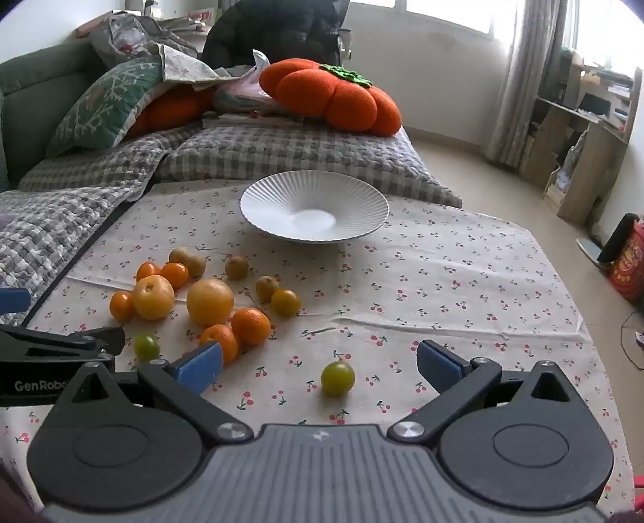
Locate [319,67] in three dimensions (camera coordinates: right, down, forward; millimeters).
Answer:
(0, -517, 625)

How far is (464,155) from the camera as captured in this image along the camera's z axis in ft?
6.939

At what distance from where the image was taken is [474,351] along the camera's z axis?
0.969ft

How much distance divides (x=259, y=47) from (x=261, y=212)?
42.78 inches

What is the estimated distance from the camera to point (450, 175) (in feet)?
5.672

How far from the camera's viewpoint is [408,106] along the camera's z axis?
2.108m

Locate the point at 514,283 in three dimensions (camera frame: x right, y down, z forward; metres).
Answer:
(0.297, 0.016, 0.388)

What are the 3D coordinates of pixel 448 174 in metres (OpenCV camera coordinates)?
(0.839, -0.640, 1.742)

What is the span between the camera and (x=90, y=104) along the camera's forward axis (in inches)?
18.41

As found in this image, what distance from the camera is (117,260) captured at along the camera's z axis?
365 millimetres

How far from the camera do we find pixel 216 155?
531mm

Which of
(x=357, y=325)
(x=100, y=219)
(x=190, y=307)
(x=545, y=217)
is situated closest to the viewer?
(x=190, y=307)

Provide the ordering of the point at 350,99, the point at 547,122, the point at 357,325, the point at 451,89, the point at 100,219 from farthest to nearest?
the point at 451,89
the point at 547,122
the point at 350,99
the point at 100,219
the point at 357,325

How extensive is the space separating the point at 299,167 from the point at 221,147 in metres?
0.164

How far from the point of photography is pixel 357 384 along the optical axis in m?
0.261

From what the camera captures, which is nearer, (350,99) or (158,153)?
(158,153)

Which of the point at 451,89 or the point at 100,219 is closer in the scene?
the point at 100,219

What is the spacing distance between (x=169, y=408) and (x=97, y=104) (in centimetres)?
75.7

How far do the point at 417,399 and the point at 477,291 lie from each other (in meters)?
0.197

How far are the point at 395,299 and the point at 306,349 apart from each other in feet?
0.428

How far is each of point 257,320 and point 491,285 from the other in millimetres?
324

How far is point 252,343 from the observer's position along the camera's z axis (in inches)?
10.78

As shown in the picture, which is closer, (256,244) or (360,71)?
(256,244)
